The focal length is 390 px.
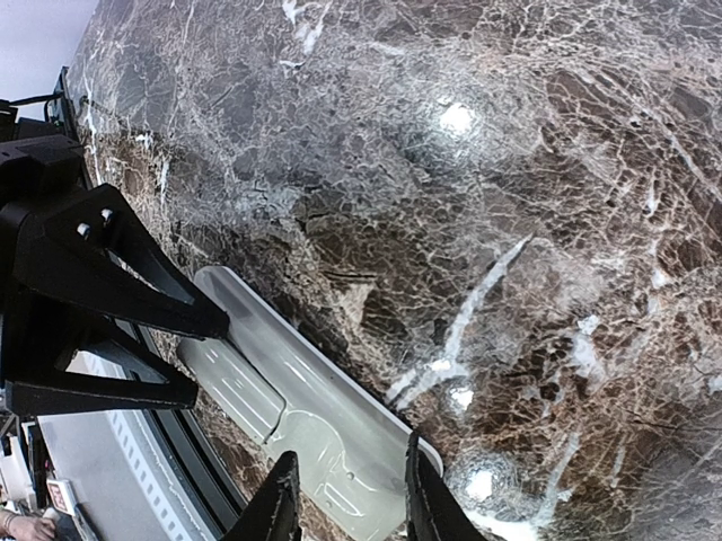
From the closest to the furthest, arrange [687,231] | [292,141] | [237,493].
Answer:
1. [687,231]
2. [292,141]
3. [237,493]

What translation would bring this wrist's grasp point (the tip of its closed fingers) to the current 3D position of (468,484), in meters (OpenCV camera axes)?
(0.039, 0.020, 0.019)

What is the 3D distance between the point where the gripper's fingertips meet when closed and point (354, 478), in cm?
2.3

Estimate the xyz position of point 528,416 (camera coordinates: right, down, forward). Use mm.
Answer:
(54, 44, 103)

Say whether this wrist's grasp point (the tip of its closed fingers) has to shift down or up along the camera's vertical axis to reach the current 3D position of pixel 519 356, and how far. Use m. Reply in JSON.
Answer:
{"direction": "up", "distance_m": 0.027}

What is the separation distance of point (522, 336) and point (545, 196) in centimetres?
4.2

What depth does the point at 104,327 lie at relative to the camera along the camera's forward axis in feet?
0.484

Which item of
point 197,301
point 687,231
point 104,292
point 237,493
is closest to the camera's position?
point 687,231

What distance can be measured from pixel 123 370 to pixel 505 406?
0.859ft

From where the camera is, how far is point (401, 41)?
0.414 feet

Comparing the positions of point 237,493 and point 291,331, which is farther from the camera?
point 237,493

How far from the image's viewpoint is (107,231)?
130 millimetres

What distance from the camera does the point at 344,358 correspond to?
140 millimetres

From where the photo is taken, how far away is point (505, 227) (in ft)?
0.355

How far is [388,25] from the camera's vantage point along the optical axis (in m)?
0.129

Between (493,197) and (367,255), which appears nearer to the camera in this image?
(493,197)

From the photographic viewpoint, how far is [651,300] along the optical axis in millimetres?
84

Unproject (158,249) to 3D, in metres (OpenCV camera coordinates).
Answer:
(-0.074, -0.008, 0.137)

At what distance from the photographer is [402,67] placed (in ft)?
0.415

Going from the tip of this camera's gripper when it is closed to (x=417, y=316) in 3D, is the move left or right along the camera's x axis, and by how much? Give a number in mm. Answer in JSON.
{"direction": "right", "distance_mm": 22}

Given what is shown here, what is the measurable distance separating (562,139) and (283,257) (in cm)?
11.2

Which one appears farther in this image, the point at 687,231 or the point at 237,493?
the point at 237,493

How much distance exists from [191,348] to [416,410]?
9.1 centimetres

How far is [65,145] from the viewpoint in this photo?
0.117 meters

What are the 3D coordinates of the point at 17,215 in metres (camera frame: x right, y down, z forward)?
(-0.093, -0.015, 0.079)

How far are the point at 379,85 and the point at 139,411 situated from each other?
25.5 cm

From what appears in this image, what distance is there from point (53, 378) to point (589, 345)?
176 millimetres
